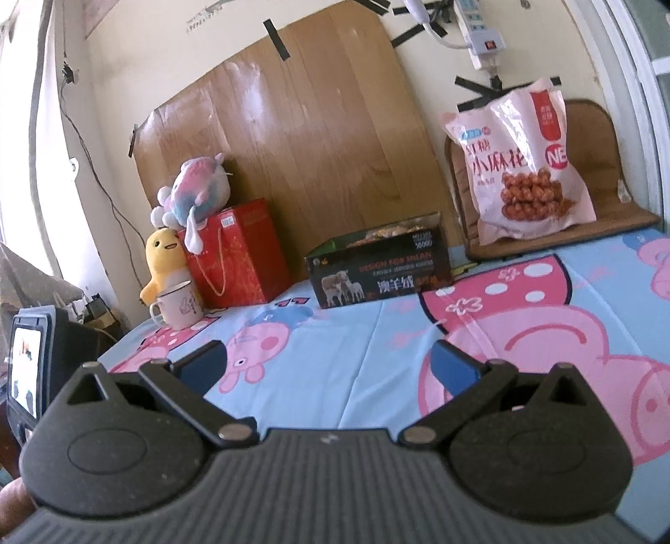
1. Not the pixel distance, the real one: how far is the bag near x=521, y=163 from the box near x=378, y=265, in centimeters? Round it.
28 cm
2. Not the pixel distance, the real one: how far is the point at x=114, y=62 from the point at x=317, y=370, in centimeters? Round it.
106 cm
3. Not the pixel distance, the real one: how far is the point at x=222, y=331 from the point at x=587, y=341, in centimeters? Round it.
51 cm
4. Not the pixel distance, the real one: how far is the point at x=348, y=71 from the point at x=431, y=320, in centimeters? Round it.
47 cm
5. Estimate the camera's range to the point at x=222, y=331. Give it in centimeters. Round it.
51 cm
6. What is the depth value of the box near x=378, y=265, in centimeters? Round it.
41 cm
